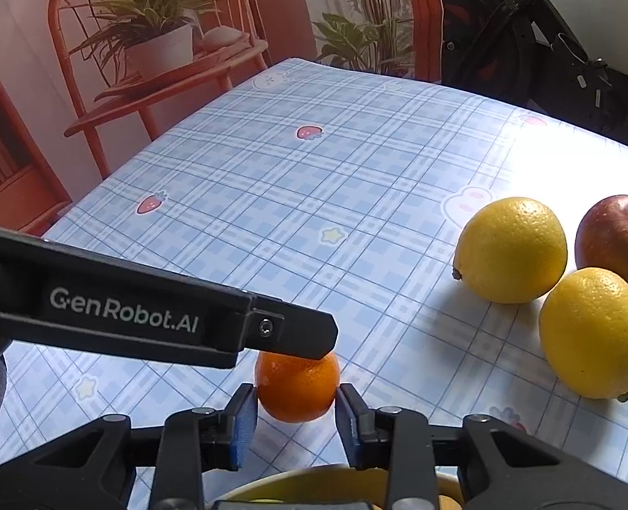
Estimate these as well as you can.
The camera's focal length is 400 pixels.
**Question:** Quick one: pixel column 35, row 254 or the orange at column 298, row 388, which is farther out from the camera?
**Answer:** the orange at column 298, row 388

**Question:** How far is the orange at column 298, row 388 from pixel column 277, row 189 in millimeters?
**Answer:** 208mm

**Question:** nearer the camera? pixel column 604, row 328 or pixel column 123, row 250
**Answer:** pixel column 604, row 328

